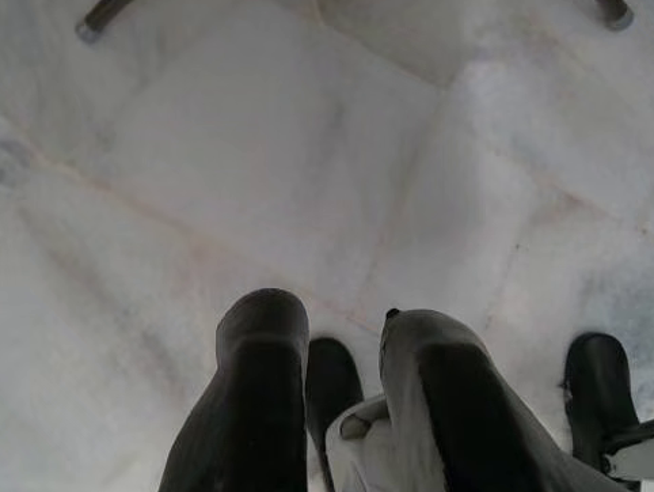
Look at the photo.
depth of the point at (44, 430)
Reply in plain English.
It's roughly 58.9 cm from the lens.
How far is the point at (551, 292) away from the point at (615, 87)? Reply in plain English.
Just about 25.6 cm.
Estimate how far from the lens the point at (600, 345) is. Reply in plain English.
Maybe 63.3 cm.
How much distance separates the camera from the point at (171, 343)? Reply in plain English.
The point at (171, 343) sits about 60.6 cm away.
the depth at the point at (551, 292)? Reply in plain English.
It's about 64.3 cm away.
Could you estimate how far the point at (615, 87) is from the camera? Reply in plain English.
Approximately 66.8 cm.
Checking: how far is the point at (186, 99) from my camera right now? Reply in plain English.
Estimated at 62.8 cm.
